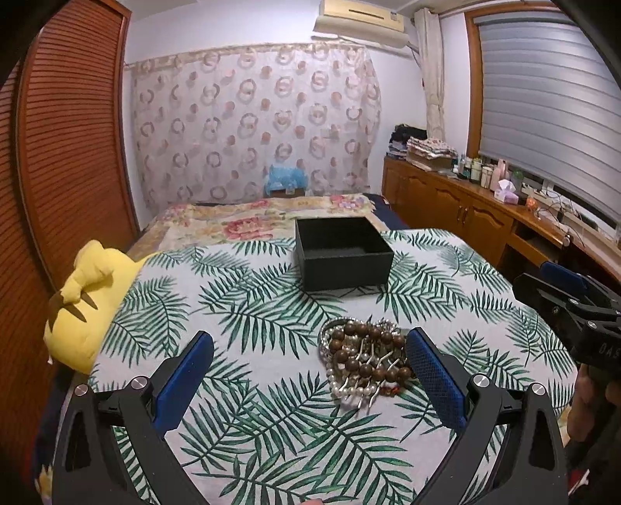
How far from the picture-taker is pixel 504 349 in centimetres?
23.0

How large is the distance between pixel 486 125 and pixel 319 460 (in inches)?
87.81

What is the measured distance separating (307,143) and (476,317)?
208.0cm

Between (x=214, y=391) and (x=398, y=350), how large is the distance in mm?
193

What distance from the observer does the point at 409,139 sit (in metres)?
1.682

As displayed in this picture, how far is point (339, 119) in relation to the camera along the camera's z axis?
187.8cm

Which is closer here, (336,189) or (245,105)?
(245,105)

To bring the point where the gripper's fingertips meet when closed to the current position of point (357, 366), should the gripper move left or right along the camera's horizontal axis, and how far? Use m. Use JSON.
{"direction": "right", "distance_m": 0.045}

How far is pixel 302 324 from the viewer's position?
0.939 ft

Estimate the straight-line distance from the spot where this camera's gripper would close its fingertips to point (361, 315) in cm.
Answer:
18.4

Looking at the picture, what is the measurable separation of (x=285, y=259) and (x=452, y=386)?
0.359 metres

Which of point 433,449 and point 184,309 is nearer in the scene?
point 433,449

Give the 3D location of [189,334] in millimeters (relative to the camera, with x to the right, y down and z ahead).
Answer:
(-151, 87, 263)

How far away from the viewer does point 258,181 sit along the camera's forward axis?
2.070 metres

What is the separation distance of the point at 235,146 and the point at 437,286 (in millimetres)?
2034

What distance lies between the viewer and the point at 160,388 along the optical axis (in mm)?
62

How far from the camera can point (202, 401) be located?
7.55 inches

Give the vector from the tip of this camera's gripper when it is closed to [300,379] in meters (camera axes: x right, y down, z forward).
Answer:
(-0.009, 0.082, 0.093)

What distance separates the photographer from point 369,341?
231mm

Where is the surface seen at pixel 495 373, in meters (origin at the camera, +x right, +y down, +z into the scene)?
(0.227, 0.134, 0.203)

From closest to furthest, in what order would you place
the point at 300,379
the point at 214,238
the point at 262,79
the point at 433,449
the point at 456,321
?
1. the point at 433,449
2. the point at 300,379
3. the point at 456,321
4. the point at 214,238
5. the point at 262,79

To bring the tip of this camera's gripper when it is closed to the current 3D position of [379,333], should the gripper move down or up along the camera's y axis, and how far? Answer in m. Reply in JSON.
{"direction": "down", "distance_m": 0.036}

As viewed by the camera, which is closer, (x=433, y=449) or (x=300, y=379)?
(x=433, y=449)

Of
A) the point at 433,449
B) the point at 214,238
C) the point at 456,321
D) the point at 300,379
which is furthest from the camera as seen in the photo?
the point at 214,238

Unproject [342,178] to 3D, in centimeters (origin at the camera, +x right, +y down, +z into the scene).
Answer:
(30.8, -82.5, 217.1)

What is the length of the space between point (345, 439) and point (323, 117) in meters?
2.246

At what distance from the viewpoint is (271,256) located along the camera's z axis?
415 millimetres
